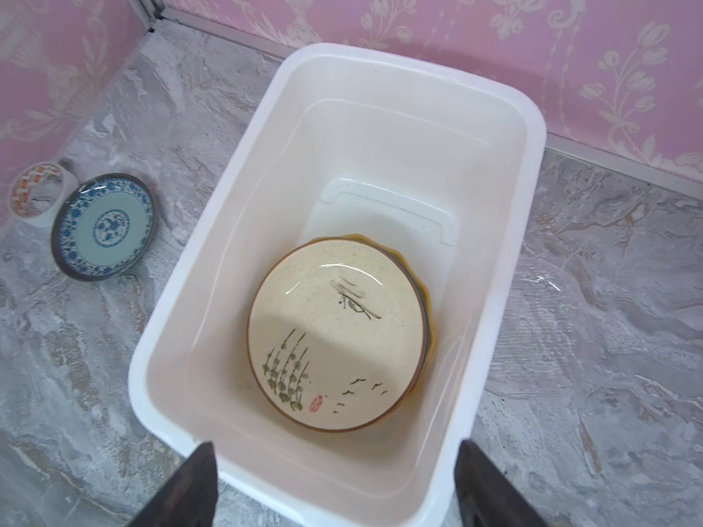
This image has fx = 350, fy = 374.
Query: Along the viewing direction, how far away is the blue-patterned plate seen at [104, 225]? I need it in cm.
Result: 49.9 centimeters or so.
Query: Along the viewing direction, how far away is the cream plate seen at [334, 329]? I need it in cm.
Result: 37.0 centimeters or so.
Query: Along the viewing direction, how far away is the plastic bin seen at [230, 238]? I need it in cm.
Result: 30.8 centimeters or so.
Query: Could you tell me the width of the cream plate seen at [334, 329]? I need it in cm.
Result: 18.4 centimeters wide.
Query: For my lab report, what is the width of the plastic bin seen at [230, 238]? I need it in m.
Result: Something like 0.234 meters.
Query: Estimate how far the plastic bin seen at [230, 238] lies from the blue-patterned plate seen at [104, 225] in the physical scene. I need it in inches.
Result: That's roughly 12.0 inches.
